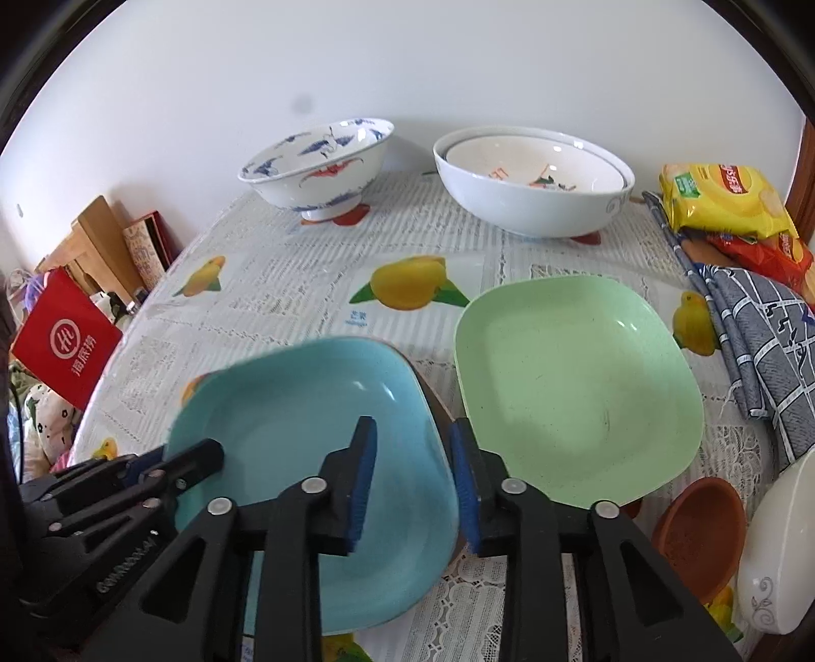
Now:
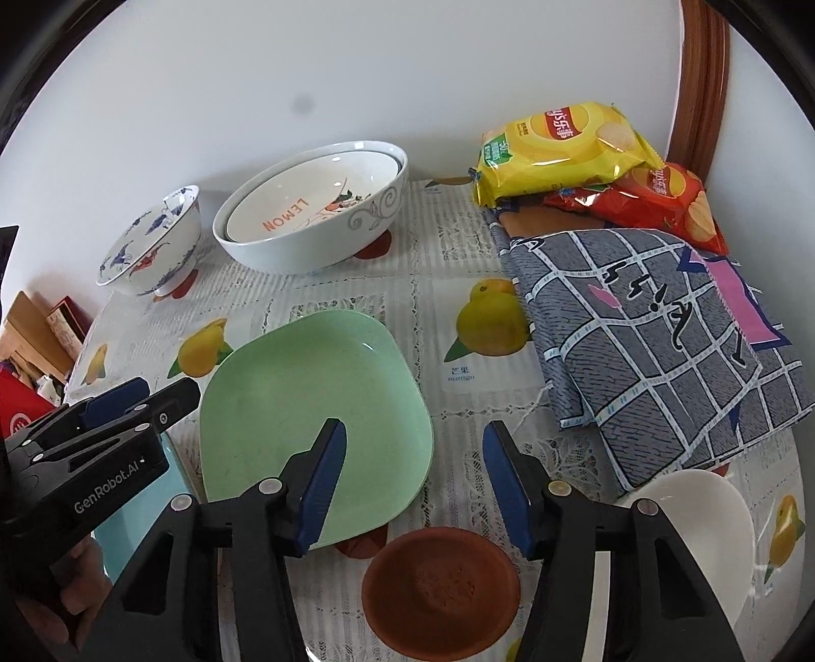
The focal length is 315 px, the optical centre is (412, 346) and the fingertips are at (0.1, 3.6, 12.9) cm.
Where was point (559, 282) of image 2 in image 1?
[752, 306]
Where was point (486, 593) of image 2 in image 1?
[720, 546]
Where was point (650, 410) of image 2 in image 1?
[806, 406]
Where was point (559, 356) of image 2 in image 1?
[751, 361]
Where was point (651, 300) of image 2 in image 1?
[789, 337]
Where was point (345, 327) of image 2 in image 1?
[621, 298]
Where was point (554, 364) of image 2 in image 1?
[747, 367]
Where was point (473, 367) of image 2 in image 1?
[690, 360]
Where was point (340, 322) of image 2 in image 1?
[614, 291]
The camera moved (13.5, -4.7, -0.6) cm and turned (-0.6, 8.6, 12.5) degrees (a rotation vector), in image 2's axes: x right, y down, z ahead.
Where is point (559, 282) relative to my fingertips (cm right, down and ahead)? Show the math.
Match in image 1: (752, 306)
Lens distortion: too large to triangulate
Depth ≈ 16.6 cm
Right of the camera ≈ 8.5 cm
Down from the camera ≈ -3.7 cm
From the fingertips = (right, down, depth) − fingertips = (8.5, -3.7, 16.6) − (0.1, 3.6, 12.9) = (8.4, -7.3, 3.7) cm
Between the fingers? no
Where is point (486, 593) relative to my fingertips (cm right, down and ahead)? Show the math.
Match in image 1: (720, 546)
Lens distortion: too large to triangulate
Depth ≈ 11.0 cm
Right of the camera ≈ 3.4 cm
Down from the camera ≈ 11.5 cm
From the fingertips = (right, down, depth) − fingertips = (3.4, 11.5, 11.0) − (0.1, 3.6, 12.9) = (3.3, 7.9, -1.9) cm
Between the fingers? no
